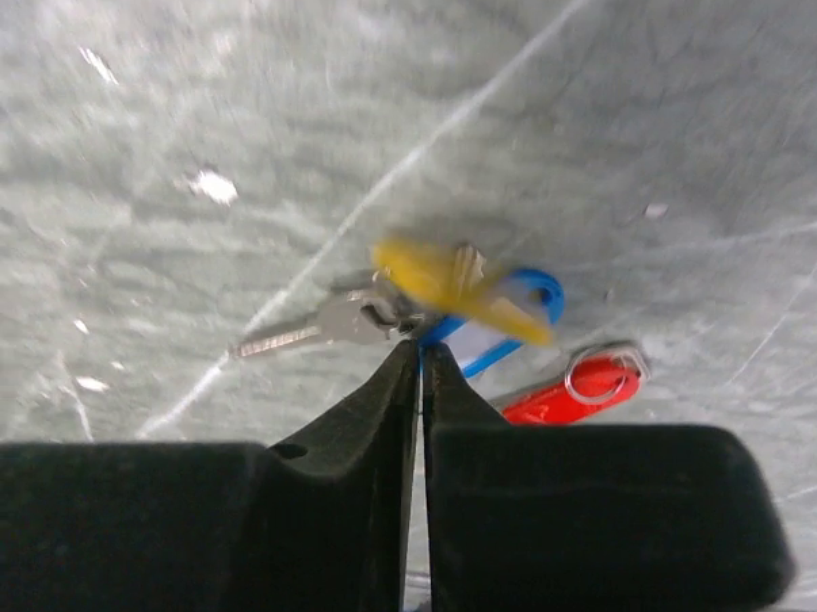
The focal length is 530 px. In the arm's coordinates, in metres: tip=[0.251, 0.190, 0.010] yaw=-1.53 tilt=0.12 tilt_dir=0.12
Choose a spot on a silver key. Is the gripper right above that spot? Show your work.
Silver key: at (357, 317)
Going straight down, the gripper lands at: (432, 338)
Error right in the picture ≈ -0.021 m
Error up in the picture ≈ 0.010 m
Picture right, in the arm's axes = (cos(yaw), sin(yaw)) = (cos(-1.53), sin(-1.53)) = (0.041, -0.999)
Picture up, in the arm's axes = (-sin(yaw), cos(yaw)) = (0.999, 0.041)
Move = error right × picture right + error up × picture up = -0.021 × (0.041, -0.999) + 0.010 × (0.999, 0.041) = (0.009, 0.021) m
Target = tip + move = (0.251, 0.190) + (0.009, 0.021) = (0.260, 0.211) m
Distance to move = √(0.009² + 0.021²) = 0.023 m
Lined up (within 0.02 m)? 0.023 ≥ 0.02, so no
